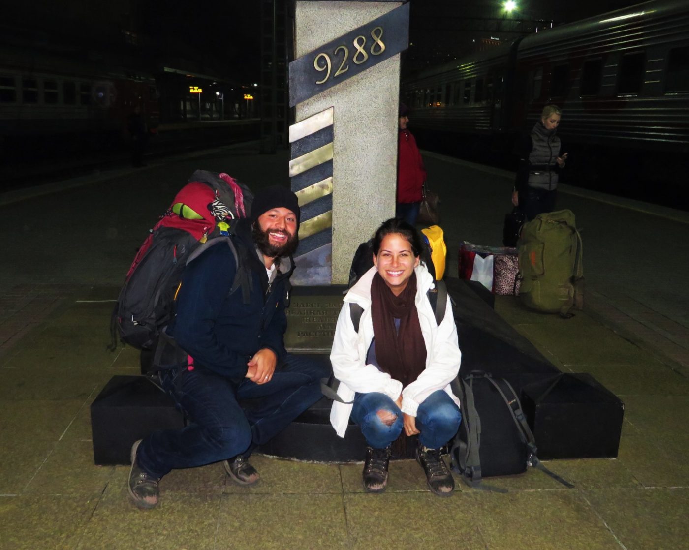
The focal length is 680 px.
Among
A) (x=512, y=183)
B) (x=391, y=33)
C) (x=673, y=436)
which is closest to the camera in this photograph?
(x=673, y=436)

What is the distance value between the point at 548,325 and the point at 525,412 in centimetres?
219

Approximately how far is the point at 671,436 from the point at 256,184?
12.1 m

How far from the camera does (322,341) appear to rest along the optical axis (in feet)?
13.4

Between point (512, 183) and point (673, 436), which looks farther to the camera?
point (512, 183)

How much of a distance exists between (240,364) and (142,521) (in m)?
0.75

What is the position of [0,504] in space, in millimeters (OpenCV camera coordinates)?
(-1473, 984, 2906)

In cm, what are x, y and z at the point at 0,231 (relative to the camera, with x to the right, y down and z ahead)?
(-473, -59, 932)

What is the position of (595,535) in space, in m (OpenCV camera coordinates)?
(1.02, 1.06, 2.76)

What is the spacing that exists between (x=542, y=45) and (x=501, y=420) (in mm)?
14548

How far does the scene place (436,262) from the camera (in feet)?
14.3

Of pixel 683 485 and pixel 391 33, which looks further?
pixel 391 33

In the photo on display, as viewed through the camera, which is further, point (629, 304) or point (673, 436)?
point (629, 304)

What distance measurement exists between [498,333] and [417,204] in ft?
9.71

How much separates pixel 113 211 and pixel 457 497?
967 centimetres

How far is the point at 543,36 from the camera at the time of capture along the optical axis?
1587 cm

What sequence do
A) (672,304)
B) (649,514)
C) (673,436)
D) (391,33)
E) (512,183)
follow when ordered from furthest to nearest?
(512,183) → (672,304) → (391,33) → (673,436) → (649,514)

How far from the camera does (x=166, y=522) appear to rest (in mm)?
2811

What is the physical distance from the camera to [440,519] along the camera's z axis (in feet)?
9.41

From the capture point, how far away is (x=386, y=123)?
544 centimetres

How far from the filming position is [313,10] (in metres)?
5.20

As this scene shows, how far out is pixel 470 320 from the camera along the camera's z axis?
13.0 feet

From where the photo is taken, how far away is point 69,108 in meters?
20.3
